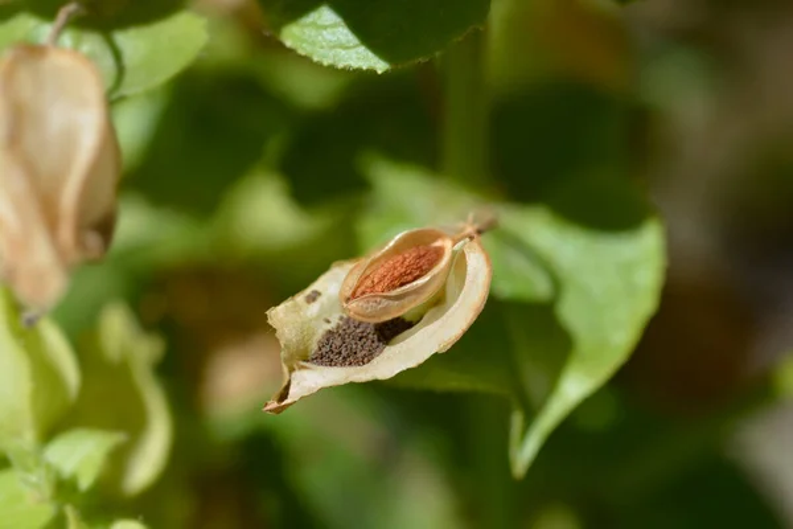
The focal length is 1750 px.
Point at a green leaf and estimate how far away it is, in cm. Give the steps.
Location: (545, 288)
Edge pixels: (378, 159), (616, 368)
Apparent size = √((616 - 378)² + (368 - 159)²) = 317 px
Real size ≈ 2.7 cm
Distance from the camera = focal length × real size / apparent size = 1750 × 2.7 / 317 = 14.9 cm
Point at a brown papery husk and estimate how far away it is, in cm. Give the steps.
Location: (397, 352)
Edge pixels: (283, 360), (489, 286)
Apparent size = √((489 - 283)² + (360 - 286)²) = 219 px
Real size ≈ 1.5 cm
Distance from the camera = focal length × real size / apparent size = 1750 × 1.5 / 219 = 12.0 cm
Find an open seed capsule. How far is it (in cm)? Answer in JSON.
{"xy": [398, 275], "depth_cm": 12.3}
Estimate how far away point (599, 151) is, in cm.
18.4
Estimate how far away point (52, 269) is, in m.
0.125
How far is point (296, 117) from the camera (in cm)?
17.9
